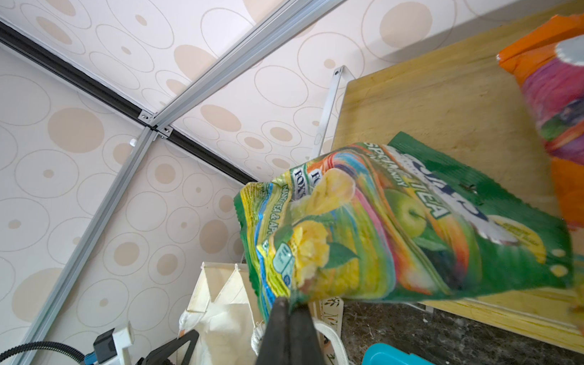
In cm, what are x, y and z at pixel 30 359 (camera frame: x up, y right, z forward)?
(-33.5, -53.3, 50.0)

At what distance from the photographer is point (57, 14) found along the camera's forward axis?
1.381ft

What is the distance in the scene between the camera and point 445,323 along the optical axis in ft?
1.330

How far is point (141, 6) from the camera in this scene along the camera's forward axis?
35.4cm

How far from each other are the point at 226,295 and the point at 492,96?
15.19 inches

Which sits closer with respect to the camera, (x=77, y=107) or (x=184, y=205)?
(x=77, y=107)

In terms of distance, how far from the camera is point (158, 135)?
0.701 m

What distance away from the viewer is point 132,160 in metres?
0.642

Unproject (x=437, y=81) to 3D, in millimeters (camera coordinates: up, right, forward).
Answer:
(82, 126, 205)

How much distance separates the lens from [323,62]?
1.198 feet

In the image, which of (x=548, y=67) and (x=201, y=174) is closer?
(x=548, y=67)

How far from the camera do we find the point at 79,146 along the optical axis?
584 mm

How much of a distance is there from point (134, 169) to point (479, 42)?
73.5 centimetres

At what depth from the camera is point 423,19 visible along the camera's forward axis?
27.3cm

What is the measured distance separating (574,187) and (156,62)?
58.1 centimetres

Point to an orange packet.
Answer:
(579, 106)

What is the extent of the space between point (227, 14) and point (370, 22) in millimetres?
197

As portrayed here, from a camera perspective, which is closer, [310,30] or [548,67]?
[548,67]
